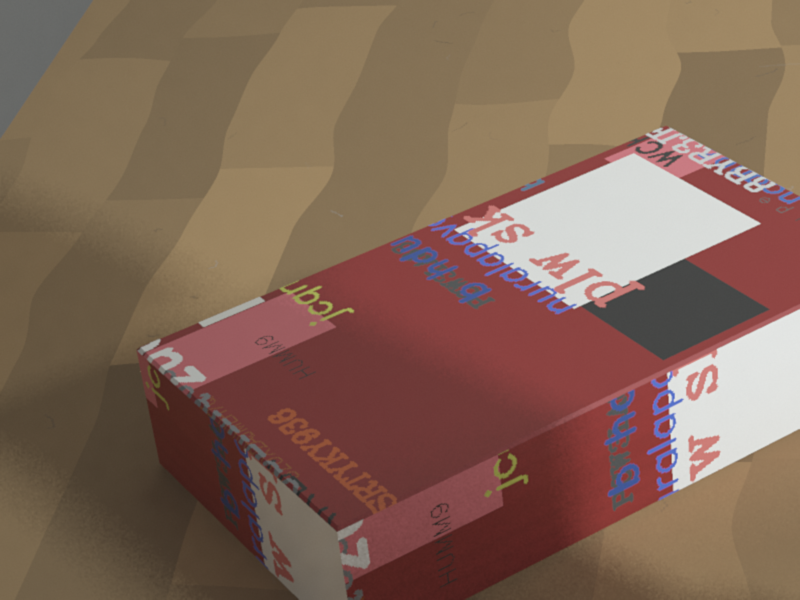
Between pixel (666, 87) and pixel (629, 519), the one that lies farther from the camera is pixel (666, 87).
The depth of pixel (538, 558) is 494 millimeters.
Looking at pixel (185, 238) and pixel (412, 451), the one further back is pixel (185, 238).
